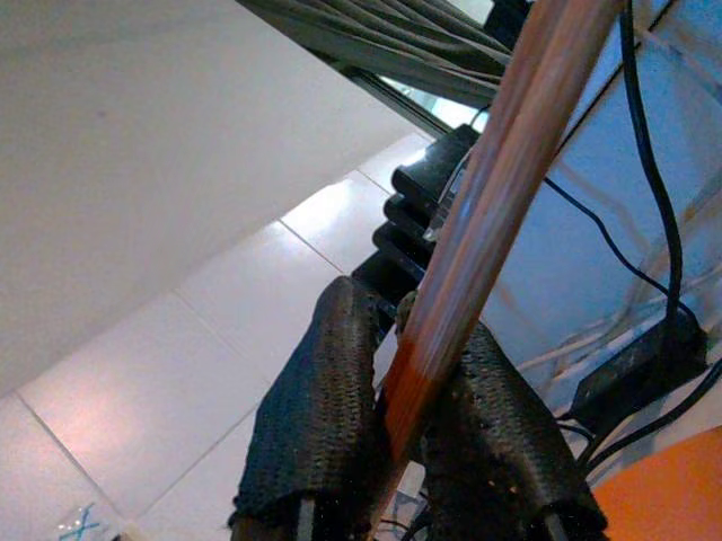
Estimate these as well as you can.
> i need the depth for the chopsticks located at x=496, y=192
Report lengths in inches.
About 2.5in
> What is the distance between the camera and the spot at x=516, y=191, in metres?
About 0.063m
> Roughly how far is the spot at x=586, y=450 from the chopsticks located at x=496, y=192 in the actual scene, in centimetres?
About 43.6cm
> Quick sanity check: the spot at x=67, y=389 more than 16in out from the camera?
Yes
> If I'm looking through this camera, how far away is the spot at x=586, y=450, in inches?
About 16.2in
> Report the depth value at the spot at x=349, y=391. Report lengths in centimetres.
About 6.2cm
